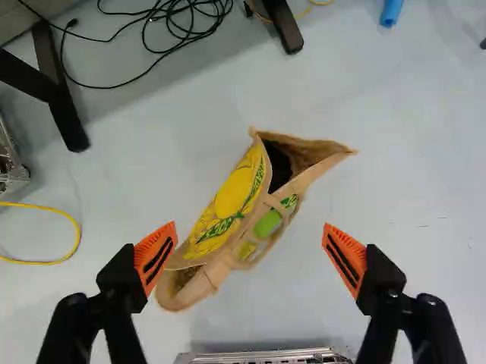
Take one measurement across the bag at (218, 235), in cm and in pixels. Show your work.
Actual span ≈ 42.1 cm
Edges: (159, 303), (303, 139)
Apparent span = sqrt((303 - 159)^2 + (303 - 139)^2) = 218 px
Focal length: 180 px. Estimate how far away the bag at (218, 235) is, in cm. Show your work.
Distance = focal length * actual span / apparent span = 180 * 42.1 / 218 = 34.8 cm
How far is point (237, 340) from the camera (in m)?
0.622
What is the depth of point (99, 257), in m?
0.639
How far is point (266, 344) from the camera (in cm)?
62.2
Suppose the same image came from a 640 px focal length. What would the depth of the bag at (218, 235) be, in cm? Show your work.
Distance = focal length * actual span / apparent span = 640 * 42.1 / 218 = 123.6 cm
